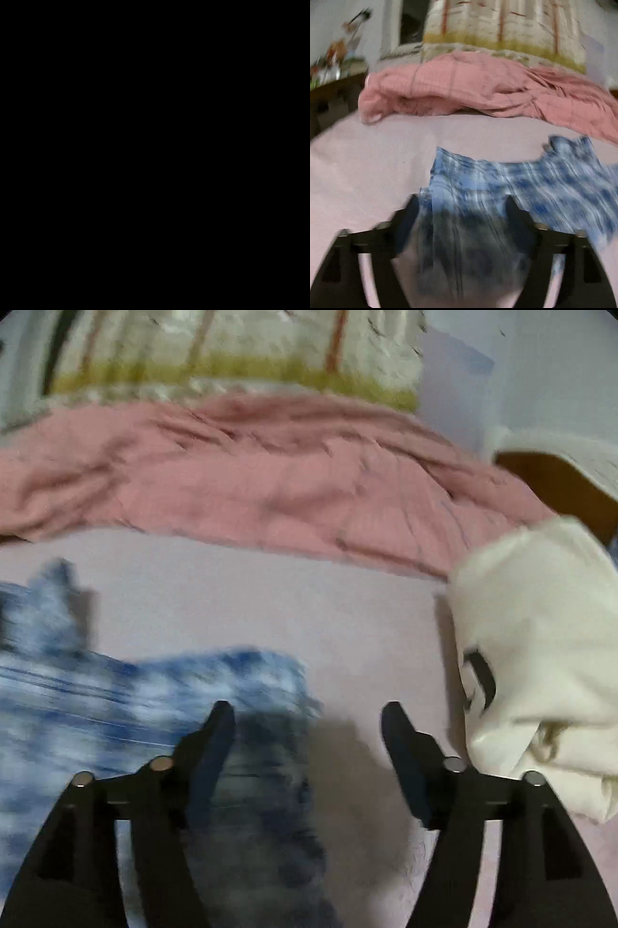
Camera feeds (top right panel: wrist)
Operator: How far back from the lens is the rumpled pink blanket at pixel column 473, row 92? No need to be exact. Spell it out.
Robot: seventeen inches
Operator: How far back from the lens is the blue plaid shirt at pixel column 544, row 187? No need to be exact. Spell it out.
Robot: eight inches
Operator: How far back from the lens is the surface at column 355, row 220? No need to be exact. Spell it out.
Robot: five inches
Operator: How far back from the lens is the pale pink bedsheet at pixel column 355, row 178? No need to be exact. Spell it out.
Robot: eight inches
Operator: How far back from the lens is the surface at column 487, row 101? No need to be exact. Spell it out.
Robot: eighteen inches
